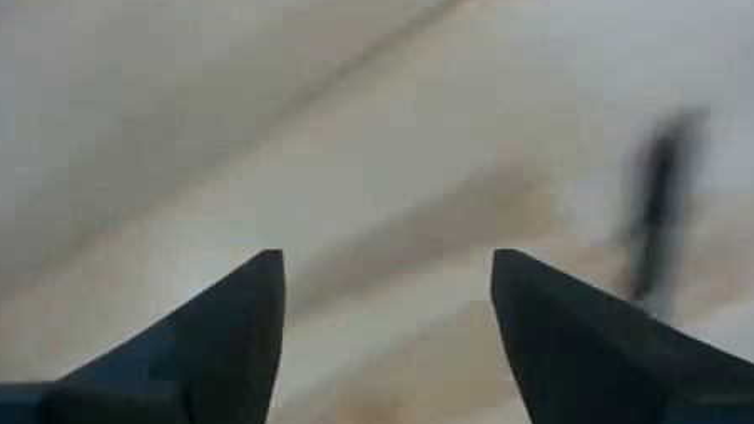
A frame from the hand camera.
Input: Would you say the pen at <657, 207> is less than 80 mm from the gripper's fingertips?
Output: No
